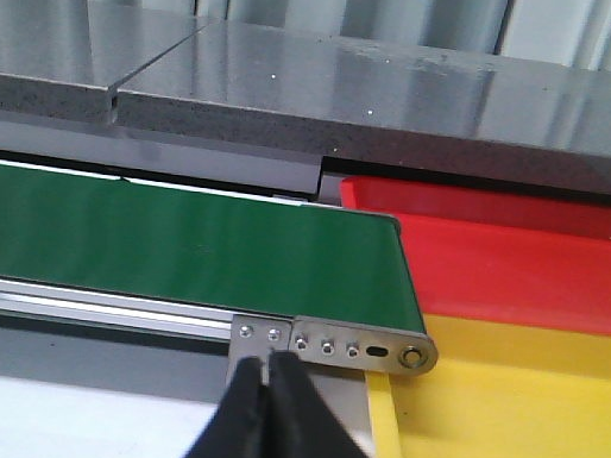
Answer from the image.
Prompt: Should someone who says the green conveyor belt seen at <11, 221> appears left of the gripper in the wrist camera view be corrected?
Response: no

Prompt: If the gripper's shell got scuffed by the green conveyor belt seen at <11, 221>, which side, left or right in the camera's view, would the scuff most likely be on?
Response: left

